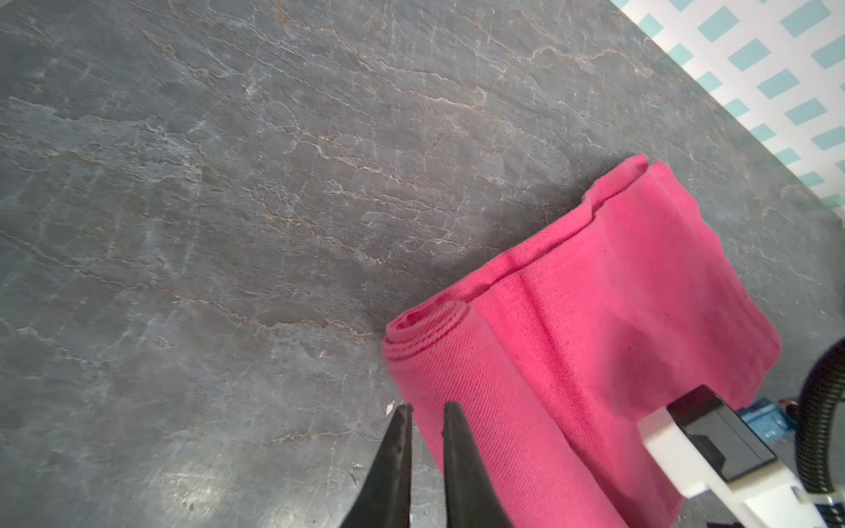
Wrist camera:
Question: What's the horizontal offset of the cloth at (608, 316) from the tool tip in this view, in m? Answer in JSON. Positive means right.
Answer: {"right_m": 0.144}

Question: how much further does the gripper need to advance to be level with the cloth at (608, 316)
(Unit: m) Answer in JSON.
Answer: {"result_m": 0.128}

